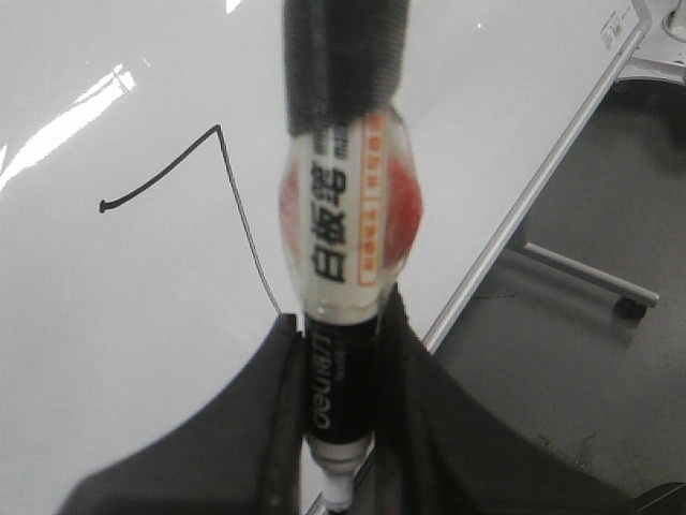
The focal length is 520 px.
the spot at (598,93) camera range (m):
0.588
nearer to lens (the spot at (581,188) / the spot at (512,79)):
spot at (512,79)
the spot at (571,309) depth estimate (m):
1.183
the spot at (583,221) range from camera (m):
1.313
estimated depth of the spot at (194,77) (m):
0.336
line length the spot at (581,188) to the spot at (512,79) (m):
0.992
